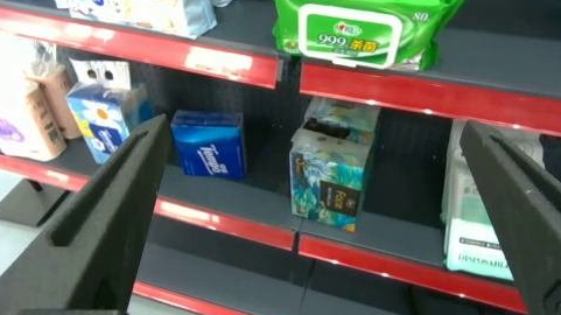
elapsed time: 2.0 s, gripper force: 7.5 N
### Guess how far the spot at pixel (32, 23) is from the lens. I need it in cm. No need to be exact. Spell it out.
sixty-one centimetres

### For this image, determine the depth of the spot at pixel (223, 268). I need it in cm. No need to be exact. Spell it out.
one hundred ten centimetres

### Out of the spot at pixel (177, 84) and the green wipes pack at (360, 13), which is closer in?
the green wipes pack at (360, 13)

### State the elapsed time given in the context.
The elapsed time is 2.0 s.

### closer one? the spot at pixel (524, 102) / the spot at pixel (256, 21)
the spot at pixel (524, 102)

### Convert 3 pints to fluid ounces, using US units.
48 US fluid ounces

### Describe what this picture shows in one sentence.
Two dark gripper jaws are in front of store-style shelves with red edges, which hold tissue packs, a green pack of wipes and other packaged goods.

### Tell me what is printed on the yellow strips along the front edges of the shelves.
The shelf edges are red, not yellow.

